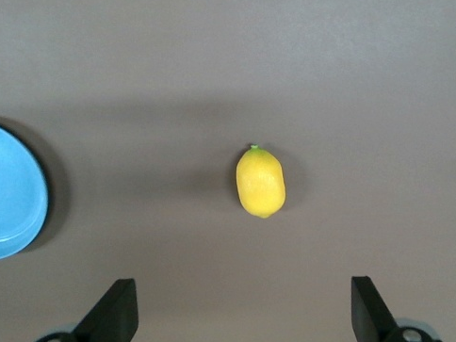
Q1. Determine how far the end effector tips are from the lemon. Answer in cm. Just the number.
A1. 26.5

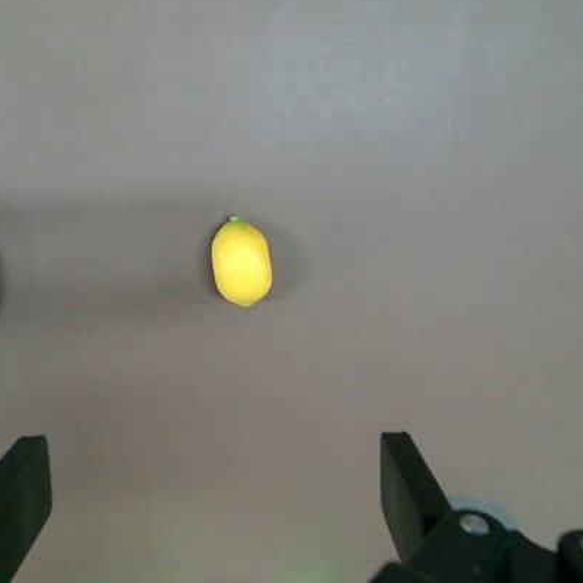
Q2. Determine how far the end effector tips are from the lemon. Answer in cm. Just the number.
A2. 38.5

